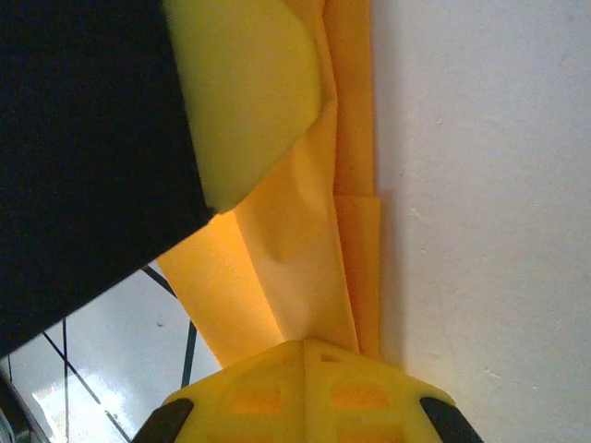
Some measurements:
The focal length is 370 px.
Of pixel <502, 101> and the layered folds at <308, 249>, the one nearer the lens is pixel <502, 101>.
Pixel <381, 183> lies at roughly 7.4 cm from the camera.
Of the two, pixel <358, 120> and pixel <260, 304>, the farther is pixel <260, 304>.
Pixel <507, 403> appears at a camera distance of 6.8 cm.
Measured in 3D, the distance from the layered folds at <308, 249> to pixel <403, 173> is 2.7 cm.
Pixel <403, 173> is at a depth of 7.1 cm.
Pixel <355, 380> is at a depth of 7.0 cm.
